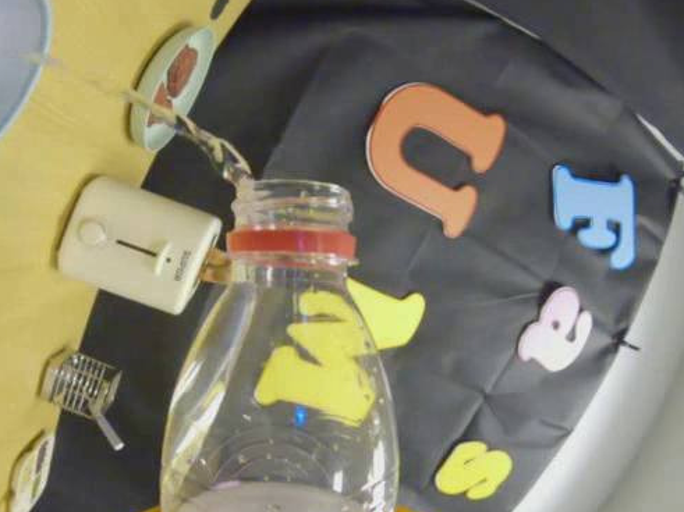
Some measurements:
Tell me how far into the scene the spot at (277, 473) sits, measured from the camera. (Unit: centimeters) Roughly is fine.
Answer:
9 centimeters.
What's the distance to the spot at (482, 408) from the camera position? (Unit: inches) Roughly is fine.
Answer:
43 inches.
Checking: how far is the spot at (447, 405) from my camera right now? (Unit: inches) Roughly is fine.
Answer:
42 inches.
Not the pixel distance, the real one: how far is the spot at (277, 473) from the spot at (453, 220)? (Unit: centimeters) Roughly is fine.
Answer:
94 centimeters.
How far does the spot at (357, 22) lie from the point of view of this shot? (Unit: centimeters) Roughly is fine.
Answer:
84 centimeters.
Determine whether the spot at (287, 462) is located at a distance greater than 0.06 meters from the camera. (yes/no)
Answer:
Yes.
